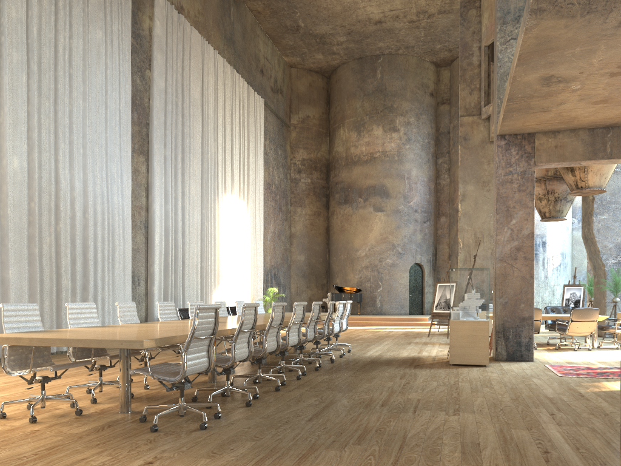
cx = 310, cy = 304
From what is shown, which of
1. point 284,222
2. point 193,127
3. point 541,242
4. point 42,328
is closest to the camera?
point 42,328

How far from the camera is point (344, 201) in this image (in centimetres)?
2388

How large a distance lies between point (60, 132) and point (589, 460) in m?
10.1

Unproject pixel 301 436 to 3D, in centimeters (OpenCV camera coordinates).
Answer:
(-7, 102, 413)

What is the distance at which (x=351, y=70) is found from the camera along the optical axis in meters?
23.5

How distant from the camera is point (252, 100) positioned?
1935 cm

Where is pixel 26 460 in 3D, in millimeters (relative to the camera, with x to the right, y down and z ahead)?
(-1880, 1026, 3526)

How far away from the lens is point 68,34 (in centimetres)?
1020

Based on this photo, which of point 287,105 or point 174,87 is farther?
point 287,105

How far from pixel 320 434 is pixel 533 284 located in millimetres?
6178

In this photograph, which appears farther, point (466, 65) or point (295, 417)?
point (466, 65)

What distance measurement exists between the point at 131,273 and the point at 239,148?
774 cm

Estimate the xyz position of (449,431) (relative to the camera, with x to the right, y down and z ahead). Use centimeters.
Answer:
(111, 102, 429)

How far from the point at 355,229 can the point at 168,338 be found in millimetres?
19804

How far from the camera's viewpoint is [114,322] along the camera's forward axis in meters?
11.6

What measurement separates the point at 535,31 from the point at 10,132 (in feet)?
26.2

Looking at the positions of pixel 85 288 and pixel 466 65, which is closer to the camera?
pixel 85 288

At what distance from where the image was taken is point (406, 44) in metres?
22.0

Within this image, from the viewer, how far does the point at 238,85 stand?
710 inches

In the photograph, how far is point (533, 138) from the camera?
8.94 m

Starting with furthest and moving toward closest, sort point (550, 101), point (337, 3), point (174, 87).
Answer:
point (337, 3)
point (174, 87)
point (550, 101)

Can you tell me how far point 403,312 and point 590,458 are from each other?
19.7 meters

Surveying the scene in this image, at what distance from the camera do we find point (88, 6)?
10.7 metres
